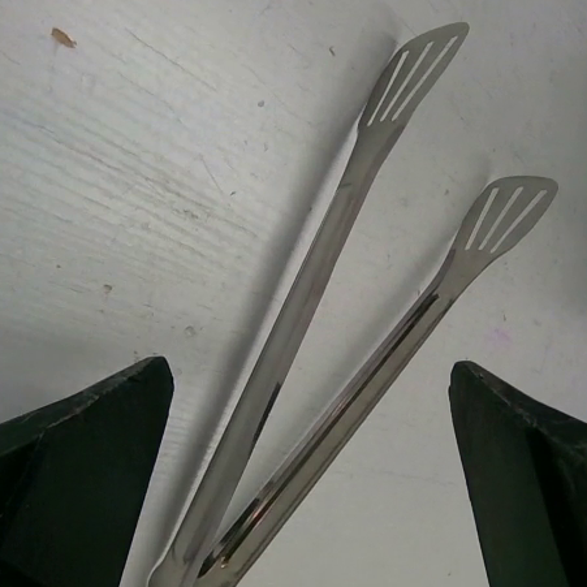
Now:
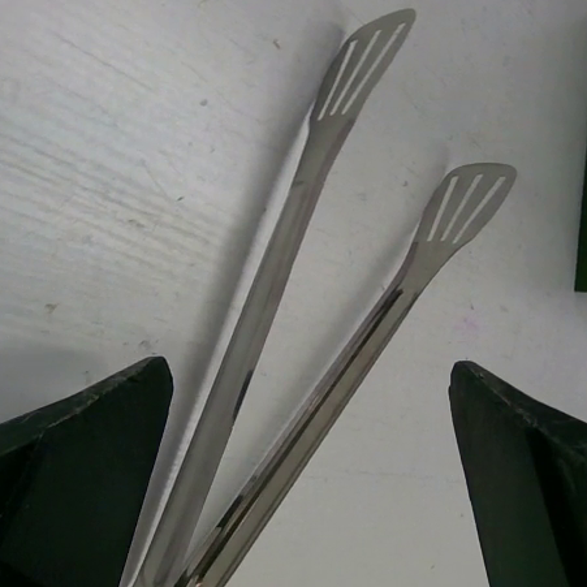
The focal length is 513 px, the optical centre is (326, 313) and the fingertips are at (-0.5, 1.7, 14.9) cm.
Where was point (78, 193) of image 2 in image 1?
[140, 182]
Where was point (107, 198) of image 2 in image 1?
[166, 188]
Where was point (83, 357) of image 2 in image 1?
[133, 337]
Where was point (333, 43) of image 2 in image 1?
[386, 52]
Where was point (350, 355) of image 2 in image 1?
[383, 356]
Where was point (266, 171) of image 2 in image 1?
[314, 171]
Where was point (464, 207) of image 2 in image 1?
[503, 218]
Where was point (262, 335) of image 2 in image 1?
[301, 329]
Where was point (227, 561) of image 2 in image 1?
[253, 545]
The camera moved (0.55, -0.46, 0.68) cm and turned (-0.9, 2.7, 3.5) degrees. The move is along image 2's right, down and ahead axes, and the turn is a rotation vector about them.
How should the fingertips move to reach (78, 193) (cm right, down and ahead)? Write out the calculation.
Same point in image 1: (140, 182)
Lens distortion: small
With the camera's turn undone = (140, 182) rotated by (0.9, -2.7, -3.5) degrees = (103, 183)
Parallax in x = 103 - 78 = 25 px
Pixels from centre = 103 - 326 = -223 px
Depth = (focal length * move right - pixels from centre * move ahead) / parallax = (513 * 0.55 - (-223) * 0.68) / 25 = (282.15 - (-151.64)) / 25 = 433.79 / 25 = 17.4 cm
Right of the camera = (x - centre x) * depth / focal length = (78 - 326) * 17.4 / 513 = -8.4 cm
Down from the camera = (y - centre y) * depth / focal length = (193 - 313) * 17.4 / 513 = -4.1 cm
From the fingertips = (right, down, depth) - fingertips = (-8.4, -4.1, 17.4) - (-0.5, 1.7, 14.9) = (-7.9, -5.8, 2.5) cm
Would closing now pinch that exact spot? no
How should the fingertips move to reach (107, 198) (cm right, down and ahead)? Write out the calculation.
Same point in image 1: (166, 188)
Lens distortion: small
With the camera's turn undone = (166, 188) rotated by (0.9, -2.7, -3.5) degrees = (131, 188)
Parallax in x = 131 - 107 = 24 px
Pixels from centre = 131 - 326 = -195 px
Depth = (focal length * move right - pixels from centre * move ahead) / parallax = (513 * 0.55 - (-195) * 0.68) / 24 = (282.15 - (-132.6)) / 24 = 414.75 / 24 = 17.3 cm
Right of the camera = (x - centre x) * depth / focal length = (107 - 326) * 17.3 / 513 = -7.4 cm
Down from the camera = (y - centre y) * depth / focal length = (198 - 313) * 17.3 / 513 = -3.9 cm
From the fingertips = (right, down, depth) - fingertips = (-7.4, -3.9, 17.3) - (-0.5, 1.7, 14.9) = (-6.9, -5.6, 2.4) cm
Would closing now pinch that exact spot? no
